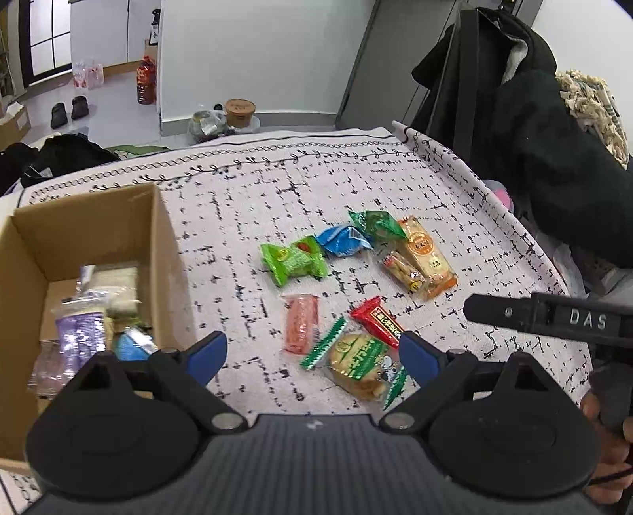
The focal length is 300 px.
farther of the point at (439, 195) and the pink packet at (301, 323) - The point at (439, 195).
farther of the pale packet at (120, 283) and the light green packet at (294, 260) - The light green packet.
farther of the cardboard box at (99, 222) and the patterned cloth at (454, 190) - The patterned cloth.
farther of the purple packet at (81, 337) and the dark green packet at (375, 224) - The dark green packet.
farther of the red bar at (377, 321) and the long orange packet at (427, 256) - The long orange packet.
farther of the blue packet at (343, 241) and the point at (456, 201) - The point at (456, 201).
